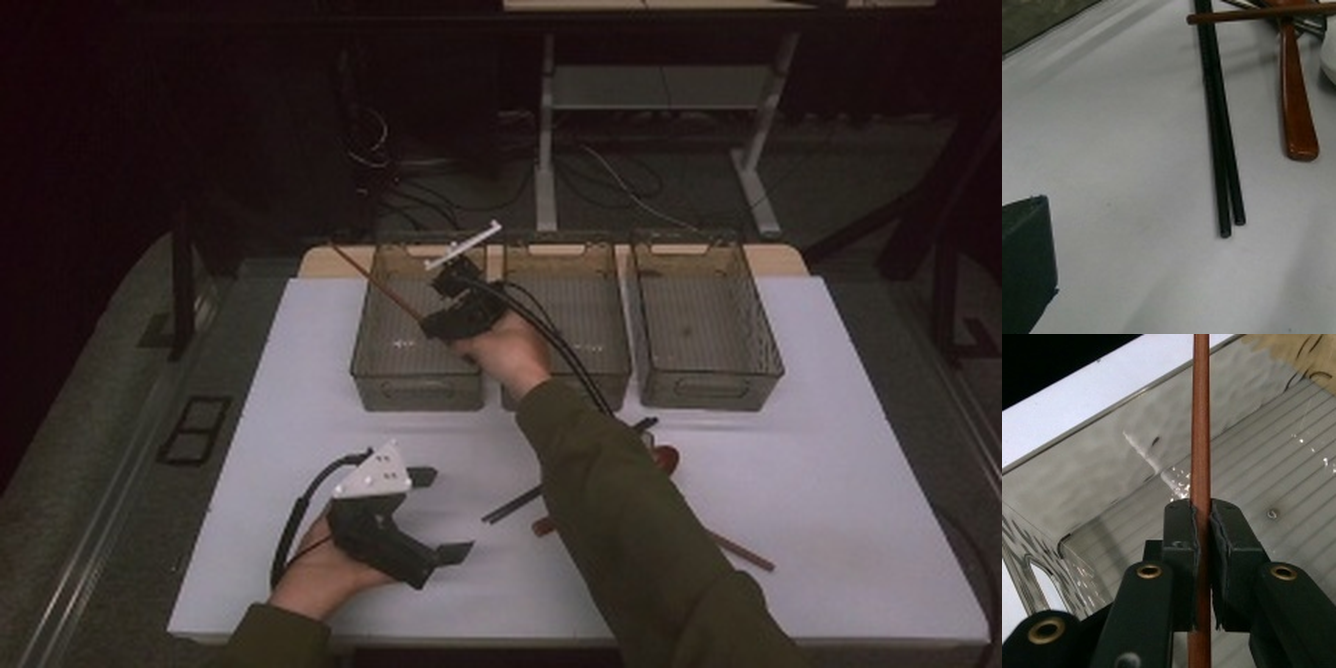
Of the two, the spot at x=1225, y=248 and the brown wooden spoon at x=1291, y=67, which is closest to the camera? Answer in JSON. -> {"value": "spot at x=1225, y=248"}
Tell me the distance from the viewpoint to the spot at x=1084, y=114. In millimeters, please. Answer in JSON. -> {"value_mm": 189}
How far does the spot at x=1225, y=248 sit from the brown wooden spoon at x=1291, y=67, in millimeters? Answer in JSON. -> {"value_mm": 115}
